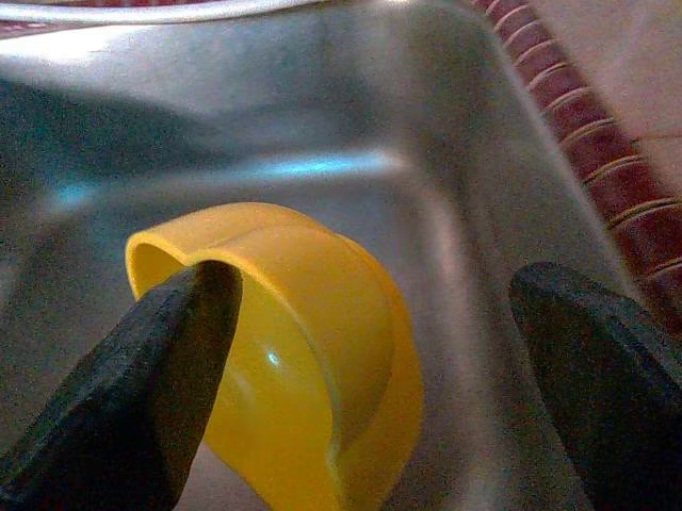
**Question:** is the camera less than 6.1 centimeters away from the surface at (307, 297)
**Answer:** no

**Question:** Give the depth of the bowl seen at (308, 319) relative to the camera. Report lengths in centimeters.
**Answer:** 8.9 centimeters, roughly.

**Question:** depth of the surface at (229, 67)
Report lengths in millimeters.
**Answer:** 291 millimeters from the camera.

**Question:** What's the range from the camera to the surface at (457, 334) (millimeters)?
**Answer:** I'd say 256 millimeters.

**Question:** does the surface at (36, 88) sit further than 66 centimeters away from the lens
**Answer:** no

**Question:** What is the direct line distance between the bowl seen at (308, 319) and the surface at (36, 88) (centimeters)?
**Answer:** It comes to 32.9 centimeters.

